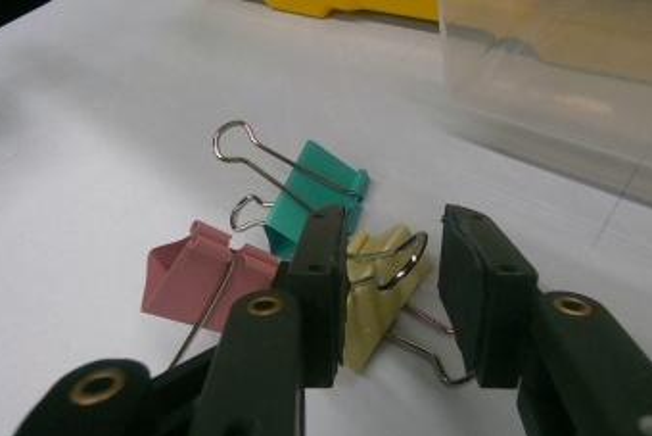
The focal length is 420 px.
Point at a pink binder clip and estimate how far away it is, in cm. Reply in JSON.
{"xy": [202, 273], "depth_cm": 10.8}
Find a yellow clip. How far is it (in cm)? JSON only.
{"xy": [374, 302], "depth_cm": 12.0}
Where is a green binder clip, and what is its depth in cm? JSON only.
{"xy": [325, 183], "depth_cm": 15.2}
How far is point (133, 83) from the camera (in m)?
0.262
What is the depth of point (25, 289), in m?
0.172
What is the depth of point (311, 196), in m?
0.148
